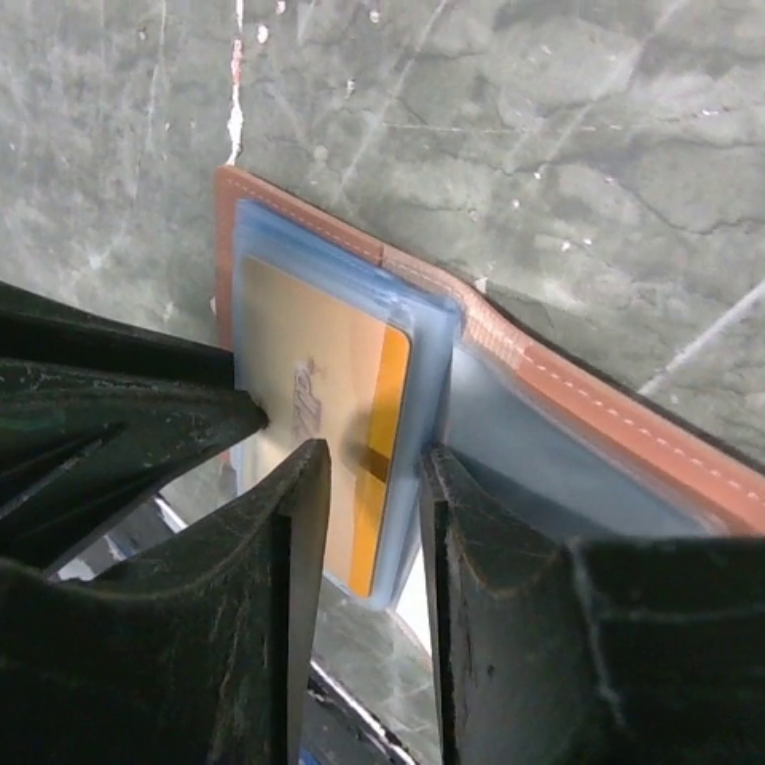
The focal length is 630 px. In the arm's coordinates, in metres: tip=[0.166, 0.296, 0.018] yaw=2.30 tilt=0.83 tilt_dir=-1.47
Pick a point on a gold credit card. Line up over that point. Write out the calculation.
Gold credit card: pixel (325, 365)
Where the gripper would land: (386, 448)
Error right in the picture ≈ -0.019 m
Error up in the picture ≈ 0.017 m
Picture right, in the arm's axes = (cos(yaw), sin(yaw)) = (cos(2.30), sin(2.30)) = (-0.666, 0.746)
Picture up, in the arm's axes = (-sin(yaw), cos(yaw)) = (-0.746, -0.666)
Move = error right × picture right + error up × picture up = -0.019 × (-0.666, 0.746) + 0.017 × (-0.746, -0.666) = (0.000, -0.025) m
Goal = tip + move = (0.166, 0.296) + (0.000, -0.025) = (0.166, 0.271) m
Length of the move = √(0.000² + (-0.025)²) = 0.025 m
Lined up before moving (within 0.02 m)? 0.025 ≥ 0.02, so no
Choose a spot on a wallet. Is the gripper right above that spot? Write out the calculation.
Wallet: pixel (580, 458)
Where the gripper would land: (386, 448)
Error right in the picture ≈ 0.045 m
Error up in the picture ≈ 0.012 m
Picture right, in the arm's axes = (cos(yaw), sin(yaw)) = (cos(2.30), sin(2.30)) = (-0.666, 0.746)
Picture up, in the arm's axes = (-sin(yaw), cos(yaw)) = (-0.746, -0.666)
Move = error right × picture right + error up × picture up = 0.045 × (-0.666, 0.746) + 0.012 × (-0.746, -0.666) = (-0.039, 0.026) m
Goal = tip + move = (0.166, 0.296) + (-0.039, 0.026) = (0.127, 0.322) m
Length of the move = √((-0.039)² + 0.026²) = 0.047 m
Lined up (within 0.02 m)? 0.047 ≥ 0.02, so no
